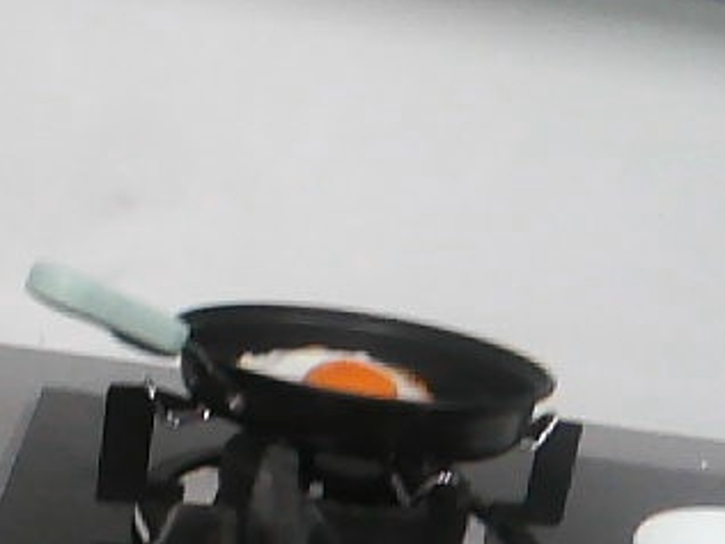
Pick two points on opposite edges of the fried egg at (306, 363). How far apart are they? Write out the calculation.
Actual span ≈ 8.8 cm
Edge pixels: (241, 353), (426, 384)
Span in pixels = √((426 − 241)² + (384 − 353)²) = 188 px
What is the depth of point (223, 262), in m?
0.745
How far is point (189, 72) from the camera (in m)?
0.711
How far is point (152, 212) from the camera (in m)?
0.733
